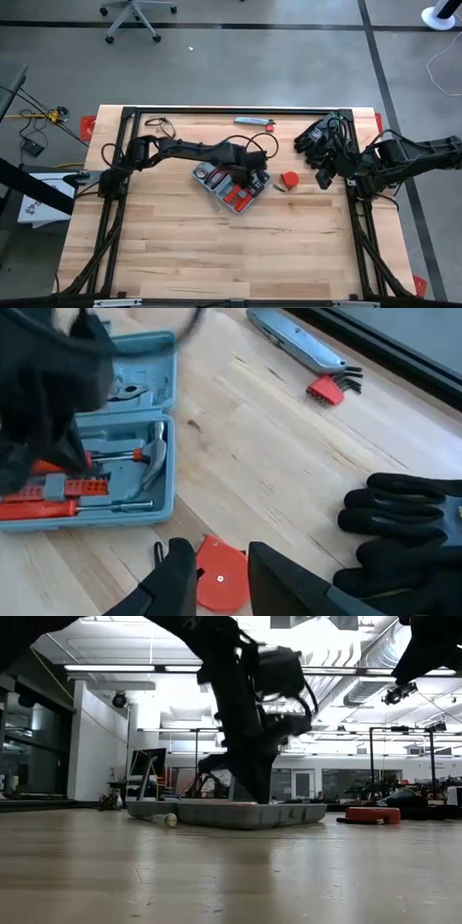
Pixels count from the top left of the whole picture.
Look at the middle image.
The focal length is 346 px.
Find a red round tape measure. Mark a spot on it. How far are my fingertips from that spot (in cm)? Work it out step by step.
Where the fingertips would meet: pixel (225, 559), depth ≈ 10.9 cm
Red round tape measure: pixel (219, 586), depth ≈ 29.8 cm
Ahead = object depth − fingertip depth = 29.8 − 10.9 = 18.9 cm
Right of the fingertips ≈ 1.3 cm
Down from the fingertips ≈ 5.6 cm
Straight-line distance = √(ahead² + right² + down²) = √(18.9² + 1.3² + 5.6²) = 19.8 cm
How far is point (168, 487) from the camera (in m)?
0.350
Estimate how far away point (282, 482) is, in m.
0.352
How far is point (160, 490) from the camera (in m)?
0.357
